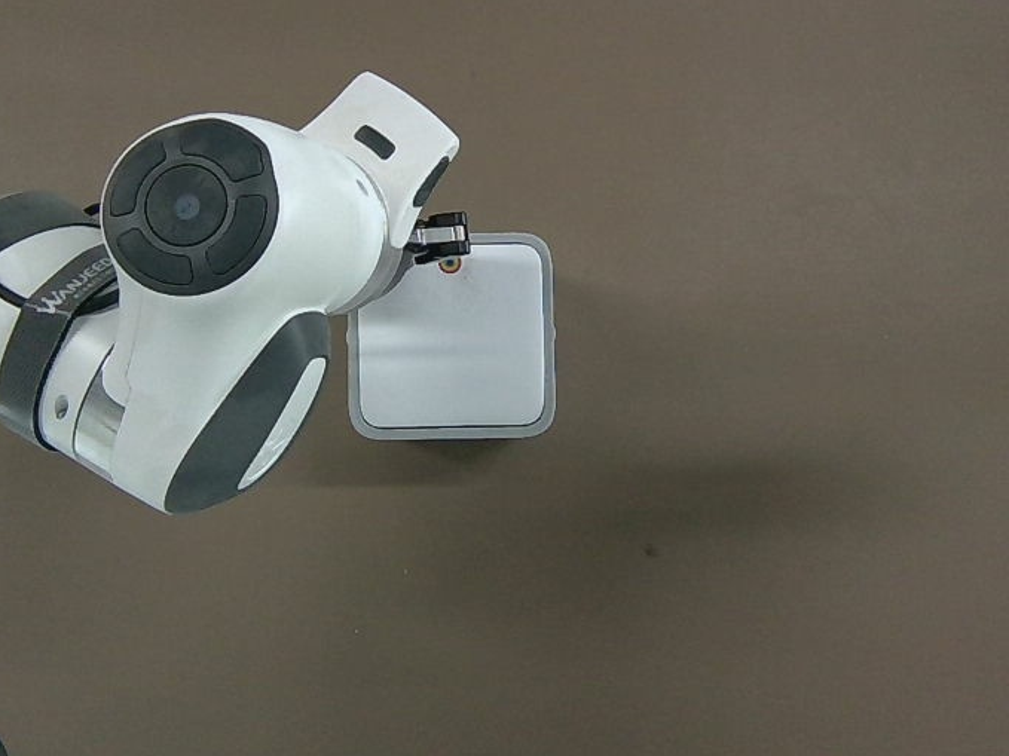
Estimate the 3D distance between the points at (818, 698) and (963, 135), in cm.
48.7
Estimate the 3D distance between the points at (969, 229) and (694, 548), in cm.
35.6
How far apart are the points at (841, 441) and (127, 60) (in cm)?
68.9
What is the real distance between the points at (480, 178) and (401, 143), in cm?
35.7
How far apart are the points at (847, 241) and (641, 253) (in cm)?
17.8
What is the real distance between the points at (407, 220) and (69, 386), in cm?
18.6
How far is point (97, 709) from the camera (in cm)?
81.8
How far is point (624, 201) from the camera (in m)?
0.870
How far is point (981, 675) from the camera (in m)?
0.819
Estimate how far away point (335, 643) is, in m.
0.825
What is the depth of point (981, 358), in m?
0.849
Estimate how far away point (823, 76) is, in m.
0.879
